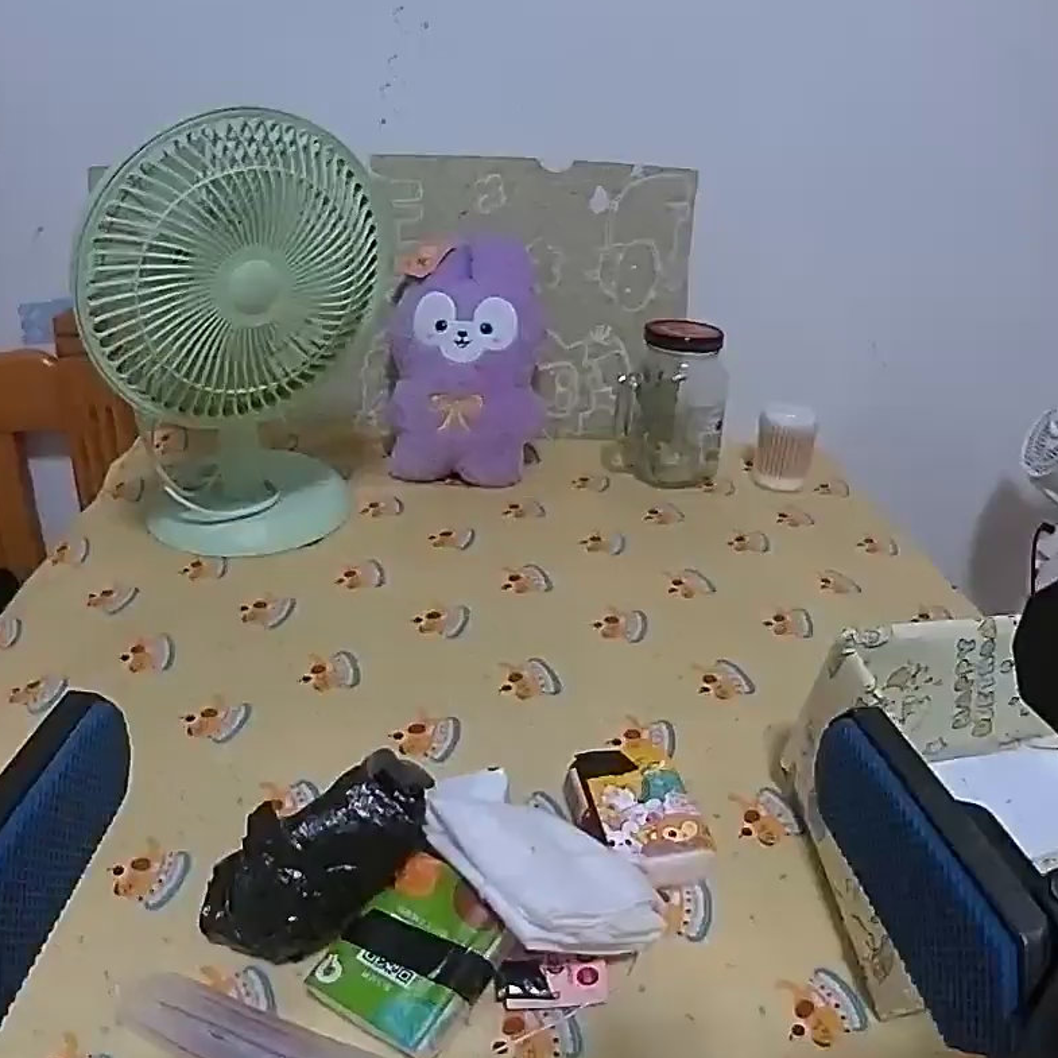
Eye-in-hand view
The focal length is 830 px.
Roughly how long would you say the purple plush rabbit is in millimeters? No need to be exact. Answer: Around 222 millimeters
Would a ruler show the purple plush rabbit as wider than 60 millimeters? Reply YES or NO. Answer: YES
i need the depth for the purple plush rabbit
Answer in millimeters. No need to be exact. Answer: Around 713 millimeters
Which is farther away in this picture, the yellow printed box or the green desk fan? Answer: The green desk fan
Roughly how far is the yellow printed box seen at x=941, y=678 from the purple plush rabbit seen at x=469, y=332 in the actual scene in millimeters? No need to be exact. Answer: Around 483 millimeters
